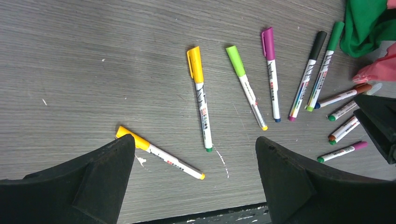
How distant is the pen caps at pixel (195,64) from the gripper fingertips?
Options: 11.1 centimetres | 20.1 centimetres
11.1 centimetres

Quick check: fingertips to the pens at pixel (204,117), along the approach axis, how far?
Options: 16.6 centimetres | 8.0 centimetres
8.0 centimetres

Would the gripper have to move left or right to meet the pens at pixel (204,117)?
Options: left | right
right

